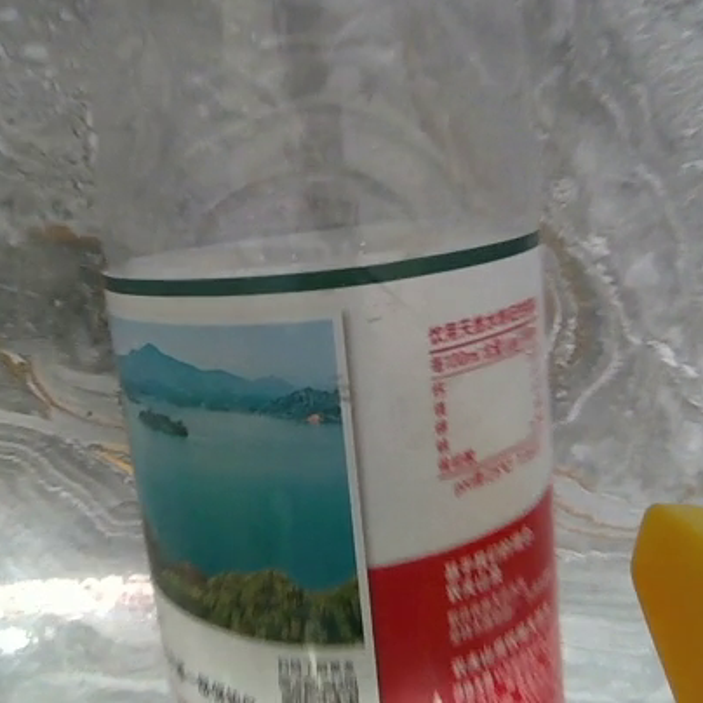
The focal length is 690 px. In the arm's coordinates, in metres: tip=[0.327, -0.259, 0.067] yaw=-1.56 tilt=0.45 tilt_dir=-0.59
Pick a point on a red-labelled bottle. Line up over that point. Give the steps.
Red-labelled bottle: at (415, 477)
Going straight down, the gripper lands at: (293, 543)
Error right in the picture ≈ 0.011 m
Error up in the picture ≈ 0.013 m
Picture right, in the arm's axes = (cos(yaw), sin(yaw)) = (cos(-1.56), sin(-1.56)) = (0.011, -1.000)
Picture up, in the arm's axes = (-sin(yaw), cos(yaw)) = (1.000, 0.011)
Move = error right × picture right + error up × picture up = 0.011 × (0.011, -1.000) + 0.013 × (1.000, 0.011) = (0.013, -0.011) m
New position = tip + move = (0.327, -0.259) + (0.013, -0.011) = (0.340, -0.270) m
Length of the move = √(0.013² + (-0.011)²) = 0.017 m
Lined up before moving (within 0.02 m)? 0.017 < 0.02, so yes
